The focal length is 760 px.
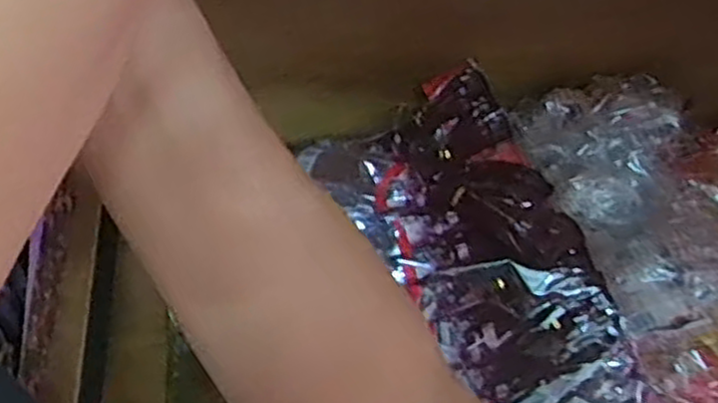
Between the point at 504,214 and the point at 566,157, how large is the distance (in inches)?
5.07

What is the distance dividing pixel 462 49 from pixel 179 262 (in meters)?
0.606

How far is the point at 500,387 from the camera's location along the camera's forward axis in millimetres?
591

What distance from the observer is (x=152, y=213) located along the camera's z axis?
0.802 ft

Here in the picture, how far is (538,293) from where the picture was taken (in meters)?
0.600

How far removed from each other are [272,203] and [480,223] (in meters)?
0.398

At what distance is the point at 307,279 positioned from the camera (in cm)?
26.8

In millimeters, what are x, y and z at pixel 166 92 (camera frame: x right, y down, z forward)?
(-58, -33, 227)

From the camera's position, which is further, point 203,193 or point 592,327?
point 592,327

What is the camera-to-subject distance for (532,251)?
0.619 metres

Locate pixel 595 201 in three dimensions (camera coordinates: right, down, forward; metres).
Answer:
(0.222, -0.001, 0.722)

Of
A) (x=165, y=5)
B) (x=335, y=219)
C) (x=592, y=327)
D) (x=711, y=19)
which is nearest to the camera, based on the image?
(x=165, y=5)

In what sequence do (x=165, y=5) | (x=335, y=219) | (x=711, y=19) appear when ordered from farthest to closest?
(x=711, y=19) > (x=335, y=219) > (x=165, y=5)

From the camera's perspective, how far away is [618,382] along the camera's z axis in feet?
1.965

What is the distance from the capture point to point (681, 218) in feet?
2.487

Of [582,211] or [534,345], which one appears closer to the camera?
[534,345]

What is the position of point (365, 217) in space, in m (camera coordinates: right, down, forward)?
(0.005, 0.014, 0.645)

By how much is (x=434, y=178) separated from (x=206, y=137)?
17.32 inches

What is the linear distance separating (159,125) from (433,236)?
435mm

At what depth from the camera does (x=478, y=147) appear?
2.342ft

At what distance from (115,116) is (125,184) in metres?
0.024

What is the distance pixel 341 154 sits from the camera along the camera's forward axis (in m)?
0.671

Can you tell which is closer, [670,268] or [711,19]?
[670,268]
